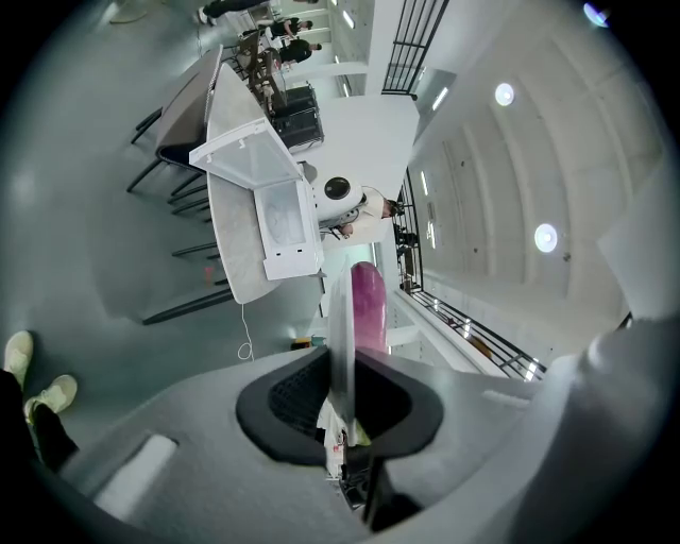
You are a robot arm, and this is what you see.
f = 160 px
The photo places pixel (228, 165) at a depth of 0.4 m.
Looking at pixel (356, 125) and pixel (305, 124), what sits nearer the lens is pixel (305, 124).
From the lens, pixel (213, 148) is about 0.3 m away.
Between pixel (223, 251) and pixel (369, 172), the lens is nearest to pixel (223, 251).
